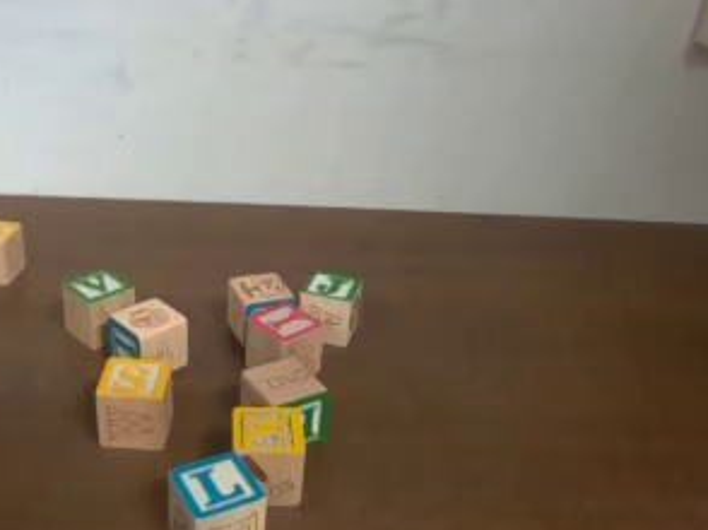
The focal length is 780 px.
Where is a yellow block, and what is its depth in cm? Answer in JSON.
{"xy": [266, 427], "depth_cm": 33.8}
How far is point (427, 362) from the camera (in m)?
0.445
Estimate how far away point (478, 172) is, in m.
0.623
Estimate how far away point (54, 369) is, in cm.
41.9
